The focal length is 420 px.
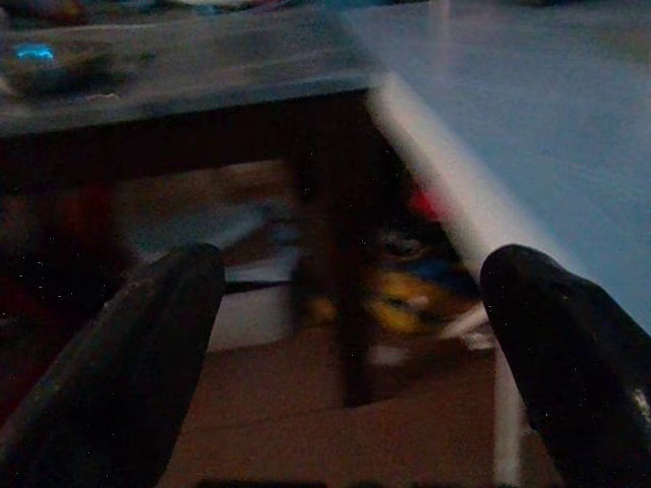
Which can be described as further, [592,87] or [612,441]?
[592,87]

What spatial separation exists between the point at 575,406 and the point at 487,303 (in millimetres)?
34

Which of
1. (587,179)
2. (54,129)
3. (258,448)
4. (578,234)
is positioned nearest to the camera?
(578,234)

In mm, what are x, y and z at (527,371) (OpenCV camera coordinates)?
(39, 25, 82)

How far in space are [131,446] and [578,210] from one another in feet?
0.725

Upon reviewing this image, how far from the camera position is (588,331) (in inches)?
2.58

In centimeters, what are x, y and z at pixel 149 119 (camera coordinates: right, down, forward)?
(-17.8, -12.6, 41.0)

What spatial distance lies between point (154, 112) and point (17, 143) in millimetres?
132

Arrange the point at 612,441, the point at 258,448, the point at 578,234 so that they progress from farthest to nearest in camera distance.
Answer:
the point at 258,448, the point at 578,234, the point at 612,441

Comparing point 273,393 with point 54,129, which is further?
point 273,393

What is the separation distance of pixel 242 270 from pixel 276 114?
51.1 centimetres

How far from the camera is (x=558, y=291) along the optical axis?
7.5 centimetres

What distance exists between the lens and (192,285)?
8.1 centimetres

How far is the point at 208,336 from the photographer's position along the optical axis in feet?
0.304

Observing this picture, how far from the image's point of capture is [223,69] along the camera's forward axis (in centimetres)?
45.0

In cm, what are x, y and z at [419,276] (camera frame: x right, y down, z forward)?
(19.5, 6.5, 89.3)

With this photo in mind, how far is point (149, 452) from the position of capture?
6.7 centimetres

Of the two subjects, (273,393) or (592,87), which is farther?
(273,393)

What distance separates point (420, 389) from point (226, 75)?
2.414ft

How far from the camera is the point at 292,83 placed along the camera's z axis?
0.416 metres

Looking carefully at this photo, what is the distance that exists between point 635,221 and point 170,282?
0.220m

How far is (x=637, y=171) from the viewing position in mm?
234

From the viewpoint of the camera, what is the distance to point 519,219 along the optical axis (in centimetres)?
20.9
